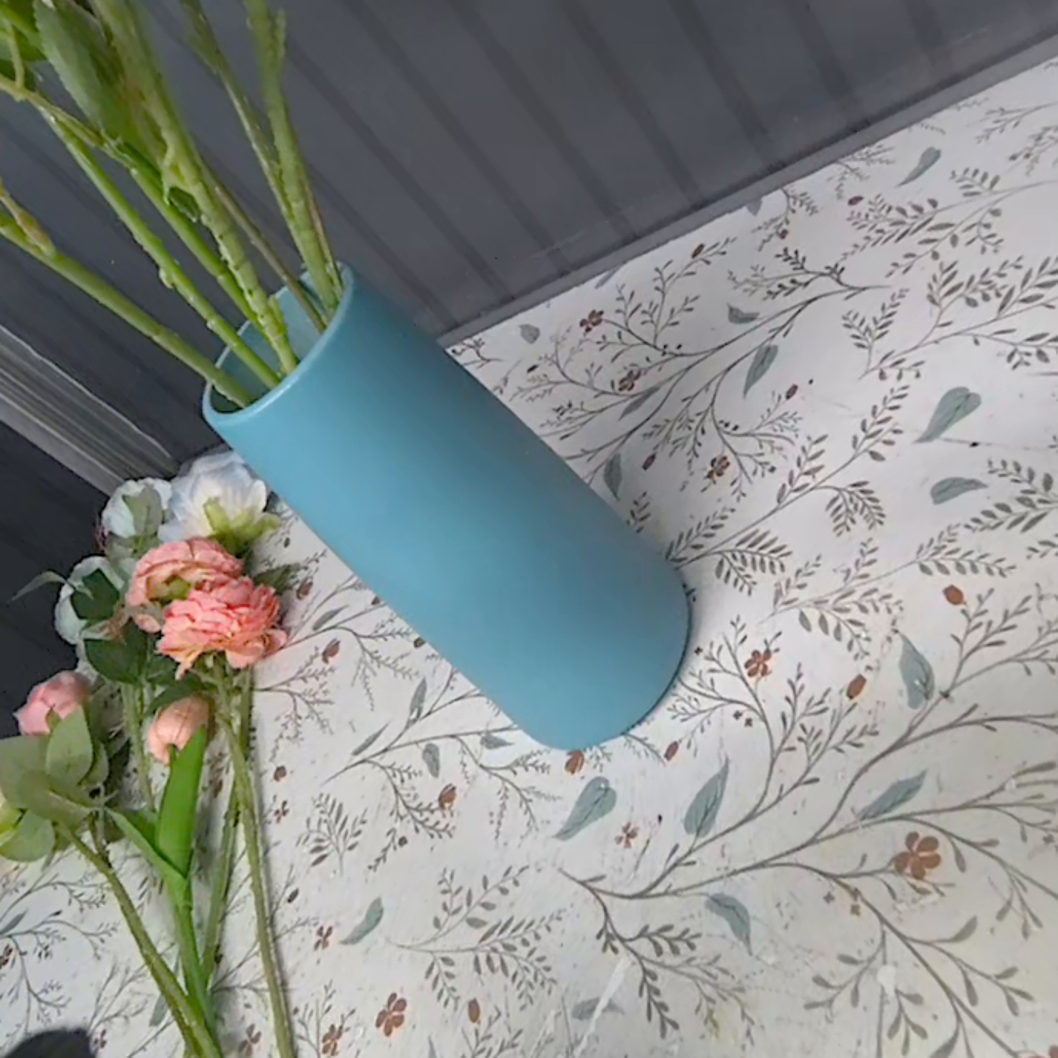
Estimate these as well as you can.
(1) If a photographer sorted just the blue vase at (x=385, y=445) and the pink bloom at (x=221, y=618) into near and far layers, would the pink bloom at (x=221, y=618) go in the background or the foreground?
Solution: The background.
(2) Looking through the back of a transparency of this image, is the pink bloom at (x=221, y=618) on the left or right of the blue vase at (x=385, y=445)?
Solution: Right.
(3) Shove the pink bloom at (x=221, y=618) toward the blue vase at (x=385, y=445): does it go right or left in this picture?
Solution: Right.
